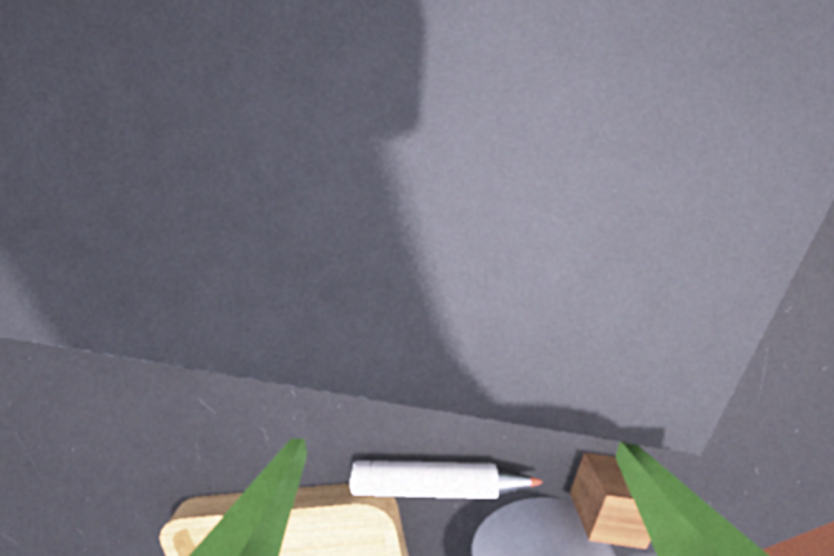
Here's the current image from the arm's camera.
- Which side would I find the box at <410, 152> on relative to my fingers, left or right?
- Left, no doubt.
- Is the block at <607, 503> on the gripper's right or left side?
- Should be right.
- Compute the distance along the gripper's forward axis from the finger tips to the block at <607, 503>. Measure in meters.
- 0.05 meters along the approach axis.
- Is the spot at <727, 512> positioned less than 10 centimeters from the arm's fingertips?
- No
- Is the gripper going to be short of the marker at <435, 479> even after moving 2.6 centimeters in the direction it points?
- Yes
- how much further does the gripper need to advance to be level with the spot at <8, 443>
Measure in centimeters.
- The spot at <8, 443> is 8 centimeters ahead.
